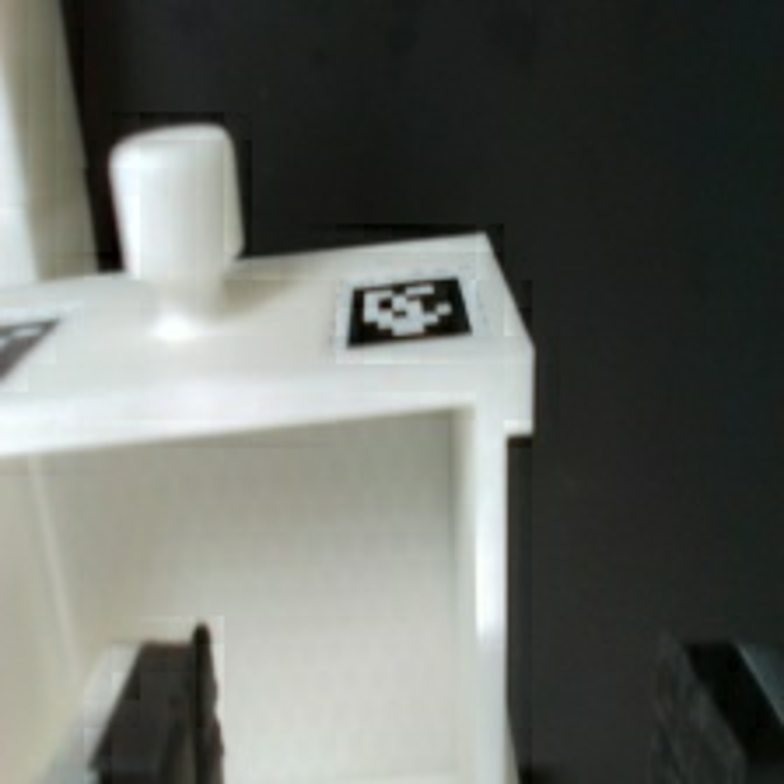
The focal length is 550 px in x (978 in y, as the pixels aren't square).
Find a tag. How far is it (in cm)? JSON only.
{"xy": [411, 309], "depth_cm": 9.3}
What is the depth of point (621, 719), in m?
0.21
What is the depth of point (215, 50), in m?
0.16
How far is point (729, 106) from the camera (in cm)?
16.2
